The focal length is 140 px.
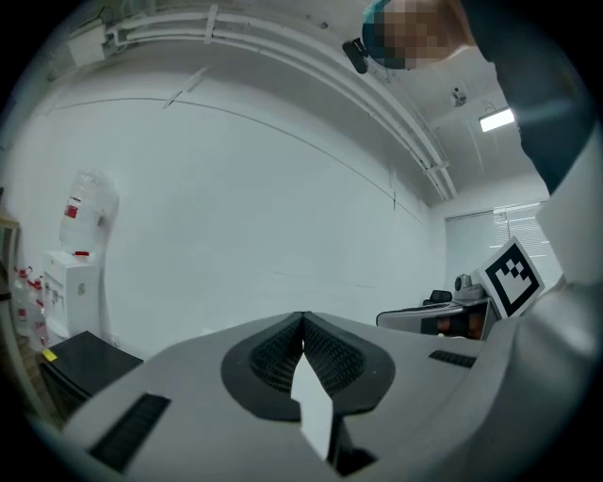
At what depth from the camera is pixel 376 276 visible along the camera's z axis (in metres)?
1.28

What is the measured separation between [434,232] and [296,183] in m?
2.82

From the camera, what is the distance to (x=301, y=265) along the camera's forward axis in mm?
961

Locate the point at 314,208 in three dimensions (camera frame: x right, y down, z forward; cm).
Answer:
(9.2, -24.6, 103.6)

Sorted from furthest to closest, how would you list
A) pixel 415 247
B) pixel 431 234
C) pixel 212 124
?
pixel 431 234 → pixel 415 247 → pixel 212 124

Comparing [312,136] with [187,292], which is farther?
[312,136]

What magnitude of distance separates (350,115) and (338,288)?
2041mm

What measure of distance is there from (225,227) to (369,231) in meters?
1.20

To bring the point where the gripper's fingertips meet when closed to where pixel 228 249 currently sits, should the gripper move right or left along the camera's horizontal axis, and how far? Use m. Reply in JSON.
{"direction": "left", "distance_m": 0.435}

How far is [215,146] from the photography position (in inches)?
30.02

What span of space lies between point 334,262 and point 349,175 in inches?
32.26

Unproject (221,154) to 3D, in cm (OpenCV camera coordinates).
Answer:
(-52.5, -57.3, 78.1)

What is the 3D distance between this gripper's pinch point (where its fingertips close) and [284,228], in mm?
840

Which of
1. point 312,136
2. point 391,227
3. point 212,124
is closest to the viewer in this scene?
point 212,124

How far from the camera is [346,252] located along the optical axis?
113.3cm

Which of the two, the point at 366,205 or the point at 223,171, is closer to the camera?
the point at 223,171

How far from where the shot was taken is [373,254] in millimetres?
1279

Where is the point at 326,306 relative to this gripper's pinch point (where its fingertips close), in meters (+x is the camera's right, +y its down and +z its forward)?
(0.179, 0.440, 0.908)

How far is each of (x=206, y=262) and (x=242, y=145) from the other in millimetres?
810

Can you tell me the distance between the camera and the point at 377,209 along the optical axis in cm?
136.4

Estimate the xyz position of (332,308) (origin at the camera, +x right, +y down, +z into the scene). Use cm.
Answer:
(23.6, 52.1, 103.7)

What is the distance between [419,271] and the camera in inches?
68.09

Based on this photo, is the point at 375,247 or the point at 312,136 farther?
the point at 375,247

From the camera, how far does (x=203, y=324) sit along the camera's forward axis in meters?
0.67

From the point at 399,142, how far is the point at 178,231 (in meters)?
2.23

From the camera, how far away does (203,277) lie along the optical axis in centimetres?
70.7

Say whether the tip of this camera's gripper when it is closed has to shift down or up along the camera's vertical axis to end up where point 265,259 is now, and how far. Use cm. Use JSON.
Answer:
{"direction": "down", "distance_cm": 5.7}
